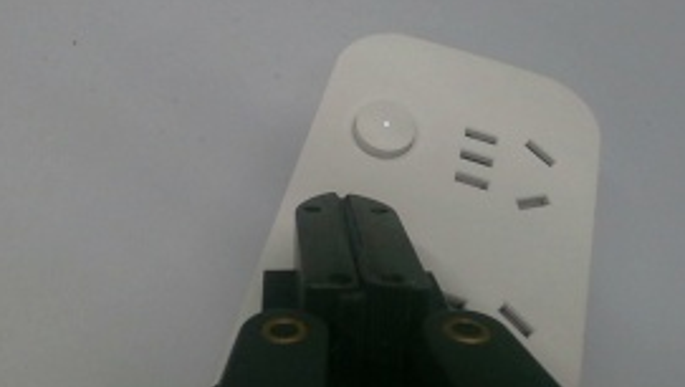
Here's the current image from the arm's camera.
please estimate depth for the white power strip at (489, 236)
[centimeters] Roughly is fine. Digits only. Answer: 12
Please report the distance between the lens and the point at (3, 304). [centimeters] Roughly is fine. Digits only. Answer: 12
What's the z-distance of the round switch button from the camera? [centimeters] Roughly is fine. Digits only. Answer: 13
